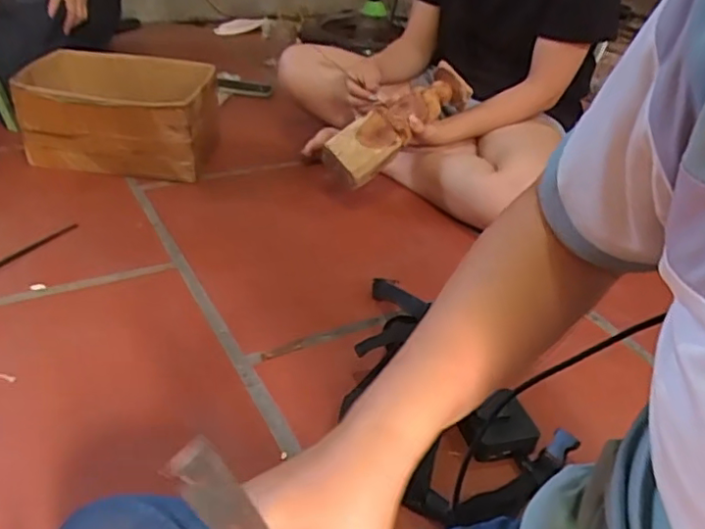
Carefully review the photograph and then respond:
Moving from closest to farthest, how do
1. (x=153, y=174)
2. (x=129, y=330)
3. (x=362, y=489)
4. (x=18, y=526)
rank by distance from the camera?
(x=362, y=489) → (x=18, y=526) → (x=129, y=330) → (x=153, y=174)

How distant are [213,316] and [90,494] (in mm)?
283

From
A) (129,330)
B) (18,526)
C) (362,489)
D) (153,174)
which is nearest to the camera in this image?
(362,489)

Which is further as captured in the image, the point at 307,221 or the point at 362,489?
the point at 307,221

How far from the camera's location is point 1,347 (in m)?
0.709

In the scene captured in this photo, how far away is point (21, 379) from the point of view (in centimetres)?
68.2

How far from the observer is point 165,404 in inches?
27.18

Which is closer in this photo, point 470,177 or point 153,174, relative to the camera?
point 470,177

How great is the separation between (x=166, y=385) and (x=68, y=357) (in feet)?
0.416

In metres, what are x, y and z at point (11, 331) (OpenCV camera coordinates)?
(-0.418, 0.083, 0.729)

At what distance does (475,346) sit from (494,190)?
71.8 centimetres

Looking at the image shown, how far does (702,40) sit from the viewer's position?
8.40 inches

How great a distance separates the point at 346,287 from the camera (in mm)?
894

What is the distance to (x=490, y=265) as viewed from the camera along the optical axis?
0.344 m

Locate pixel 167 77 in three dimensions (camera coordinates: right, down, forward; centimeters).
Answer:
(-36.7, -36.8, 121.0)

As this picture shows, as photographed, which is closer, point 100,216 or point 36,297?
point 36,297

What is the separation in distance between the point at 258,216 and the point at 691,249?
0.868 meters

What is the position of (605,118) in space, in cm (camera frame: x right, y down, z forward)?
(12.7, -7.3, 30.6)

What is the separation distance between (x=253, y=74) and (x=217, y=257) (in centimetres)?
88.9

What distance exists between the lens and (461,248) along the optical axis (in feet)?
3.165

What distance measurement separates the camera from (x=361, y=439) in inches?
11.24

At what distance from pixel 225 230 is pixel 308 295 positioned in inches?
8.08

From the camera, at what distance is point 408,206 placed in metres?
1.089
